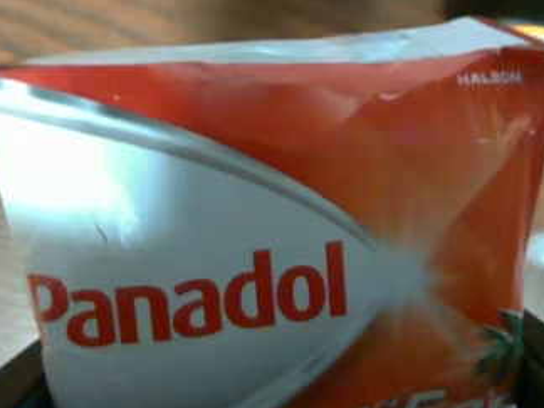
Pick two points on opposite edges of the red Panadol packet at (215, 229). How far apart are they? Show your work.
Real span ≈ 6.2 cm
Opposite edges: (14, 236), (529, 220)
Apparent span = √((529 − 14)² + (236 − 220)²) = 515 px
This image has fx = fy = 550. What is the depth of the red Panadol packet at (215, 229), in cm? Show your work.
Distance = focal length × real span / apparent span = 550 × 6.2 / 515 = 6.6 cm
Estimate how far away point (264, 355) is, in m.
0.063
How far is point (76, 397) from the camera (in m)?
0.062
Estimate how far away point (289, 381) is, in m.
0.064
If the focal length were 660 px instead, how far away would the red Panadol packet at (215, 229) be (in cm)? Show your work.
Distance = focal length × real span / apparent span = 660 × 6.2 / 515 = 7.9 cm
